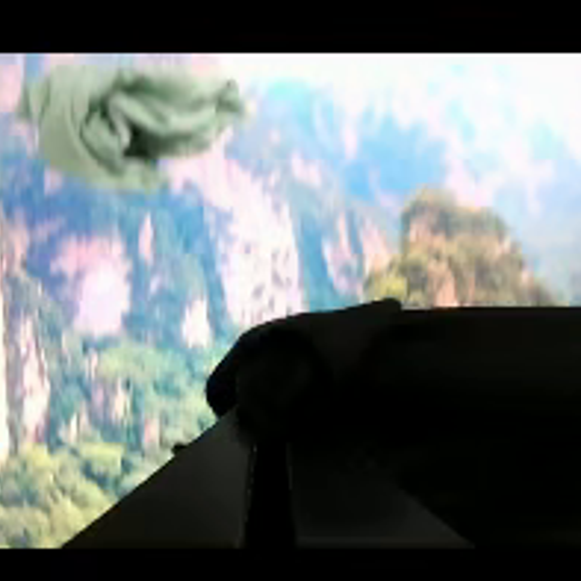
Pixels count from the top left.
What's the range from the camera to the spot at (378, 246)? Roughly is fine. 83 centimeters.
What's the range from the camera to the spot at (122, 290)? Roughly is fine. 76 centimeters.
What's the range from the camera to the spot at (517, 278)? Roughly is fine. 83 centimeters.
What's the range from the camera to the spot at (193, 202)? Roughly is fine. 83 centimeters.
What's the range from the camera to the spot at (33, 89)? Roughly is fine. 88 centimeters.
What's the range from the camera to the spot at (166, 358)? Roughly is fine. 75 centimeters.
